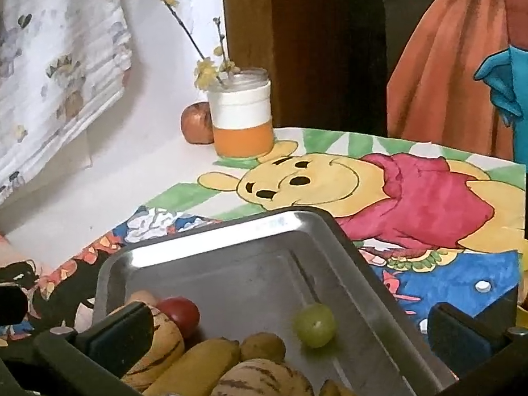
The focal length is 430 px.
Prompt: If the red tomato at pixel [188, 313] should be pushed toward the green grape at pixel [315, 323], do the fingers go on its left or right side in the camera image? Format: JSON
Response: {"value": "left"}

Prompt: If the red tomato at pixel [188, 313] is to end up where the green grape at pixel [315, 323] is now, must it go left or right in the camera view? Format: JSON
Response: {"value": "right"}

